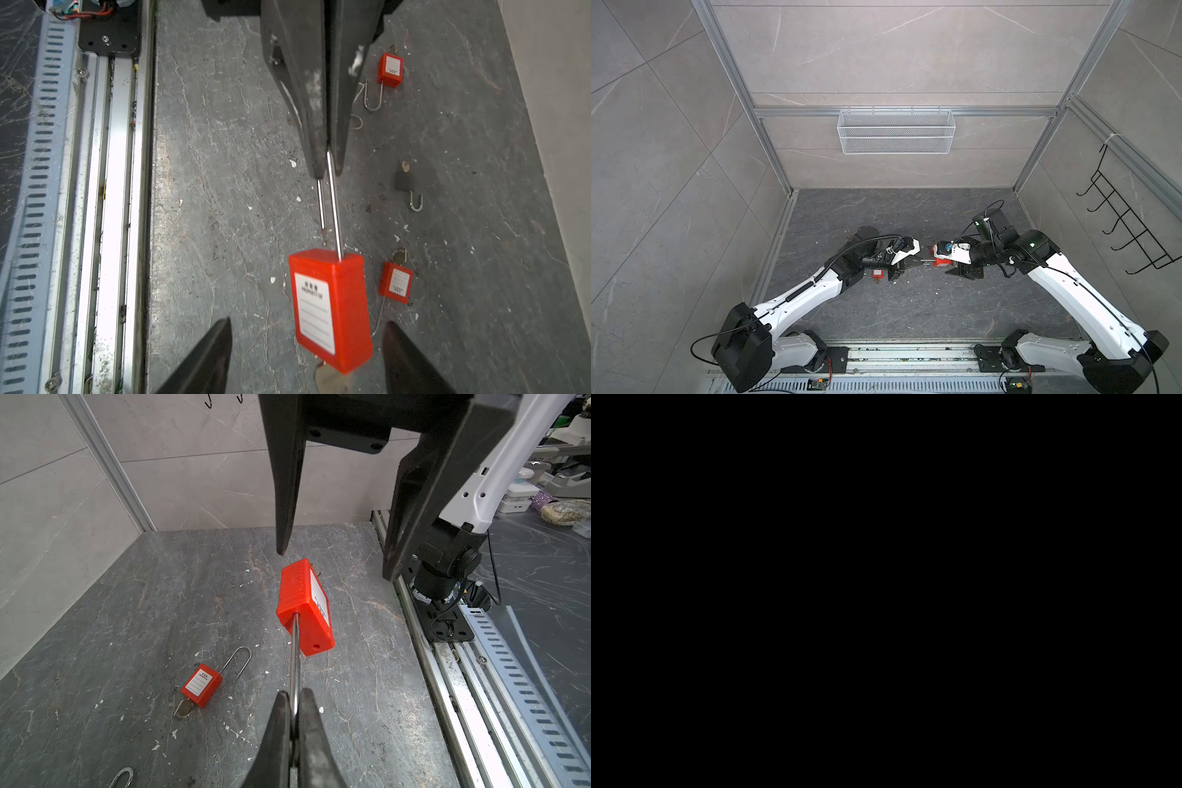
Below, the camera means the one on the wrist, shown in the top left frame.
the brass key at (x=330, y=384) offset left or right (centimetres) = 3 to the right
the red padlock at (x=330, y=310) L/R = right
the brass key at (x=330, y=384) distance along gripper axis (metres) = 0.12
